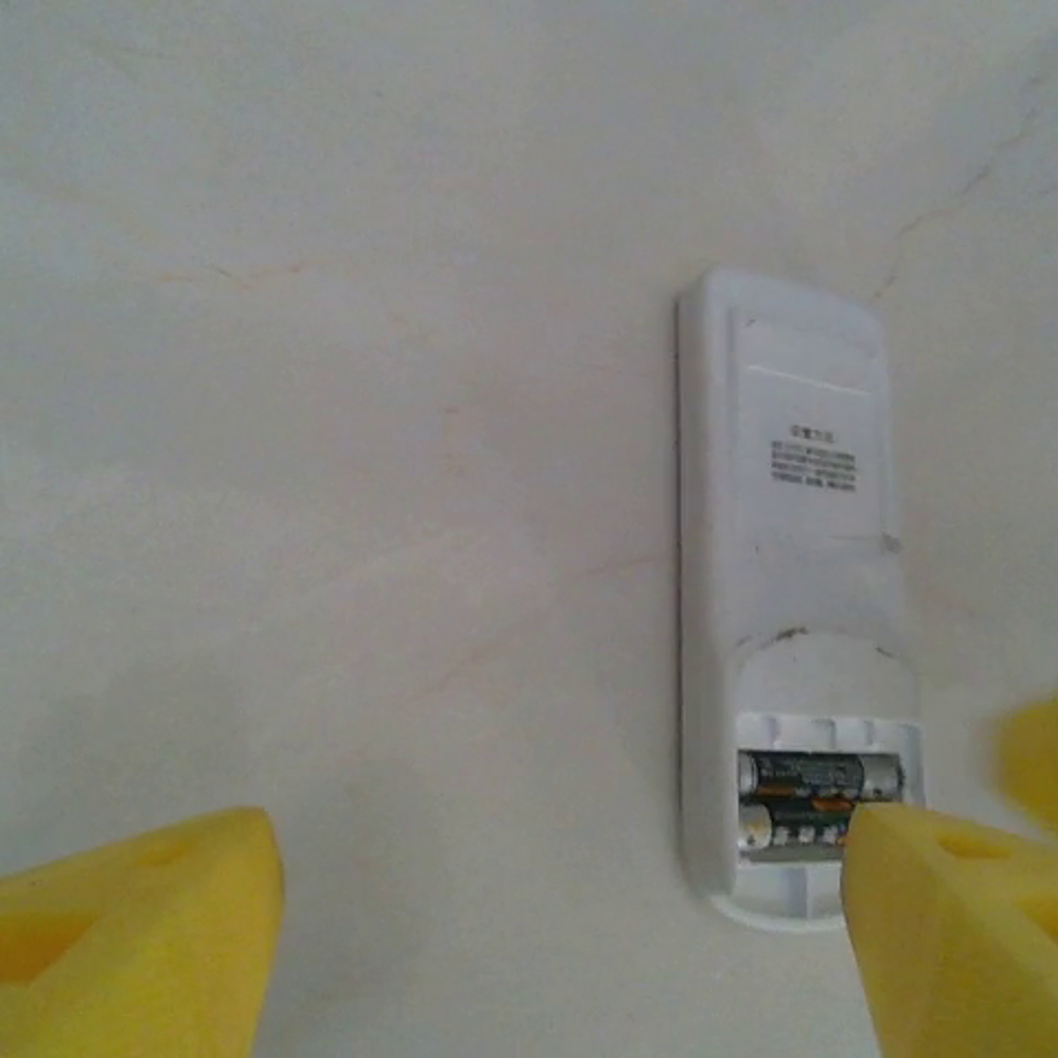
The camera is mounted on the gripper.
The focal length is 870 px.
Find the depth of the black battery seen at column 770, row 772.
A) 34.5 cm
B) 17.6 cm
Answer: B)
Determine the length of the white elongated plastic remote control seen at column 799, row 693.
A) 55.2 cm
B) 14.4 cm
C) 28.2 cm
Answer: B)
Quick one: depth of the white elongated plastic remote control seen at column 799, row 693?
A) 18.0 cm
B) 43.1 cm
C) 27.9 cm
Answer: A)
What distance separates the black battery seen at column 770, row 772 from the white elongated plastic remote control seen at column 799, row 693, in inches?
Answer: 0.7 in.
